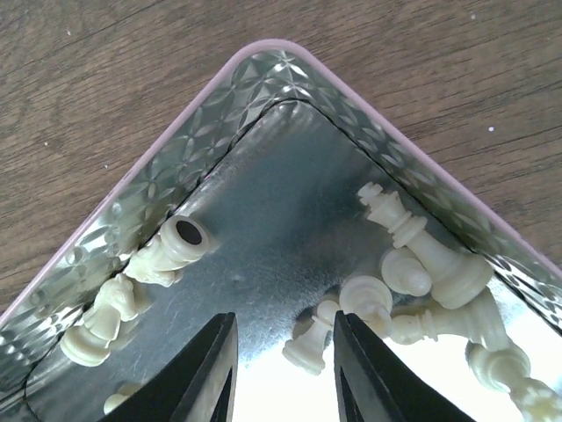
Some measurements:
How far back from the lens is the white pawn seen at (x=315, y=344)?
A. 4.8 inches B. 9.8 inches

A

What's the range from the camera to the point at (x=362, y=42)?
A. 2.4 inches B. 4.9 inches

B

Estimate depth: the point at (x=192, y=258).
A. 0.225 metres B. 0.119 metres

B

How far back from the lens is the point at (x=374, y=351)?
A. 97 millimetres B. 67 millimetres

B

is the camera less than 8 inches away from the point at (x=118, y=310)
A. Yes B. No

A

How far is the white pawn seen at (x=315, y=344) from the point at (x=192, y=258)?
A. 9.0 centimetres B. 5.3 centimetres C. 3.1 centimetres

B

